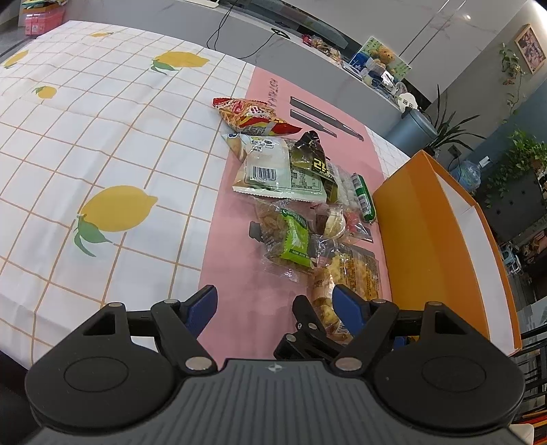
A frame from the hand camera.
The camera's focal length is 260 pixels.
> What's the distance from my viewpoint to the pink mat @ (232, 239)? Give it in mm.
around 228 mm
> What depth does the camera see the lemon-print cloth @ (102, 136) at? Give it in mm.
around 211 mm
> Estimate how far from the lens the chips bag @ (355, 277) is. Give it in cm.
around 23.2 cm
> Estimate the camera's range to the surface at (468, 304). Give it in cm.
around 18.9 cm
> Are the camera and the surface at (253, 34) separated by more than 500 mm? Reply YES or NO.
YES
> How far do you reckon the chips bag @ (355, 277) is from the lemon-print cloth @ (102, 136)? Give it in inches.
around 11.7 in
